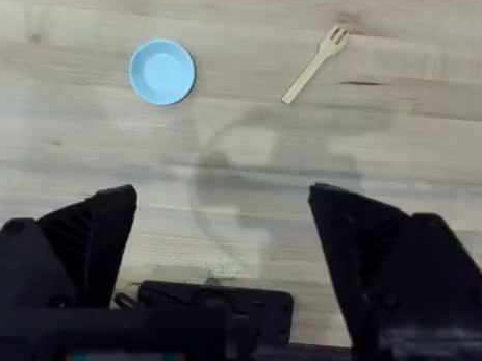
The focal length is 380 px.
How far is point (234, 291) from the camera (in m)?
0.488
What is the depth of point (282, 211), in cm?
48.8
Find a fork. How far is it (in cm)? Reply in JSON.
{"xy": [316, 63], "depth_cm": 46.6}
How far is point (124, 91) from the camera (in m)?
0.472
